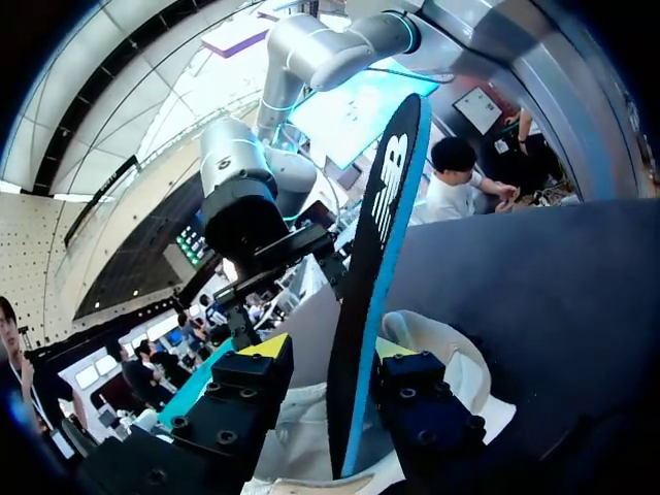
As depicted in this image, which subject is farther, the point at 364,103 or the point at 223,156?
the point at 364,103

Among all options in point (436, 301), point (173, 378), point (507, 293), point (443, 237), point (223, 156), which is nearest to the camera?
point (507, 293)

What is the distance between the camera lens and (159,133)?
3.744 m

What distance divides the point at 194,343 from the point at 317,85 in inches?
143.44

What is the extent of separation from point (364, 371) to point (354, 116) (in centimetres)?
167.7

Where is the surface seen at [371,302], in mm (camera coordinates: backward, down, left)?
(-69, 16, -14)

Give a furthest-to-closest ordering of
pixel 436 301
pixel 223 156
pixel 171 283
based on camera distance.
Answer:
pixel 171 283 → pixel 436 301 → pixel 223 156

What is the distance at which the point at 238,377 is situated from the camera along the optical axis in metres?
0.073

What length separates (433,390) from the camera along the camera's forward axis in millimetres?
61

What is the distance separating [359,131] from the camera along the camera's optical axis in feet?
4.631

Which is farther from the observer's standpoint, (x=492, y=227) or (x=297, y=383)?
(x=297, y=383)

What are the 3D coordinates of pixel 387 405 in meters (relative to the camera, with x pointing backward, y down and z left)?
(-0.066, 0.058, -0.022)

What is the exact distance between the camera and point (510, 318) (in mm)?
152

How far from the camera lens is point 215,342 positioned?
6.590 ft

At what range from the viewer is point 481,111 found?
4.021ft

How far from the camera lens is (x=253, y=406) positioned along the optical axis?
0.204ft

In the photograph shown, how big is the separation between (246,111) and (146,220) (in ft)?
13.630

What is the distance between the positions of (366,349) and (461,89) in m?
2.147

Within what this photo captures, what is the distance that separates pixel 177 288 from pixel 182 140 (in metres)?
4.724

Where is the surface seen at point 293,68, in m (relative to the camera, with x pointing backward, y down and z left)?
(-0.294, -0.341, 0.065)

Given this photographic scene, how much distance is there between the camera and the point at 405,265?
1.582ft

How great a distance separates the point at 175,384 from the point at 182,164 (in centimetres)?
524.1
